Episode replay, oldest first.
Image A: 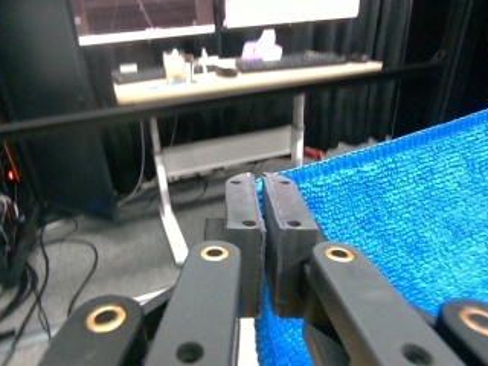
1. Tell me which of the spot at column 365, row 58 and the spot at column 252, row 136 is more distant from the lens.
The spot at column 252, row 136
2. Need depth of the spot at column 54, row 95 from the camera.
Approx. 1299 millimetres
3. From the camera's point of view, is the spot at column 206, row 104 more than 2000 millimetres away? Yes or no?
No
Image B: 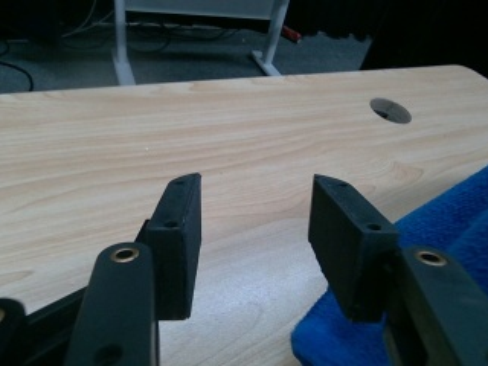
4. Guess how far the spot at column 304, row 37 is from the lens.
Approx. 2232 millimetres
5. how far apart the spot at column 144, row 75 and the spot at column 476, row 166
Approx. 1407 millimetres
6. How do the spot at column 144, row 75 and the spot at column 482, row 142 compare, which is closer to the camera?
The spot at column 482, row 142
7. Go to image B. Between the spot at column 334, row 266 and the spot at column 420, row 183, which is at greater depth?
The spot at column 420, row 183
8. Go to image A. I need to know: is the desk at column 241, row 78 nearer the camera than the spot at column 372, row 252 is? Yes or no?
No
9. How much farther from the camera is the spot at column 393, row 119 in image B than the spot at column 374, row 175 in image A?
226 millimetres
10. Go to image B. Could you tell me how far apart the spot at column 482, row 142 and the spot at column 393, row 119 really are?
Approx. 103 millimetres
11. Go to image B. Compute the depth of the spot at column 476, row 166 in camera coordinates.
Approx. 351 millimetres
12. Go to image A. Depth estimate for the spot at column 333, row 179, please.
Approx. 144 millimetres
